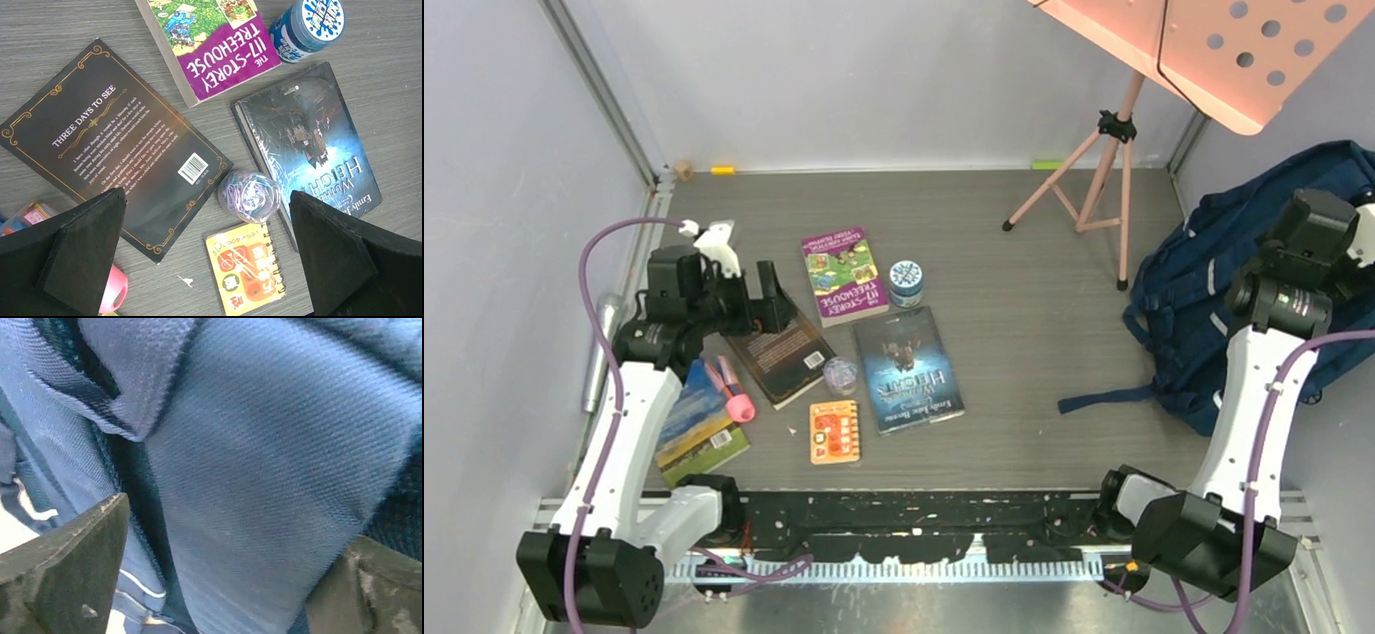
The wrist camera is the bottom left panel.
**Question:** How far is the surface at (334, 336) located from the surface at (42, 569)? Roughly is fine.
**Answer:** 8 cm

**Question:** Checking: how far is the surface at (334, 336) from my camera right now? Roughly is fine.
**Answer:** 8 cm

**Question:** How do the surface at (411, 527) and the surface at (251, 320) compare, which is closer to the camera?
**Answer:** The surface at (251, 320)

**Question:** What's the depth to the surface at (65, 581)? Roughly is fine.
**Answer:** 10 cm

**Question:** The surface at (282, 468) is how far from the camera? Roughly is fine.
**Answer:** 10 cm

**Question:** From where this photo was taken, how far away is the surface at (42, 569)? Roughly is fine.
**Answer:** 8 cm

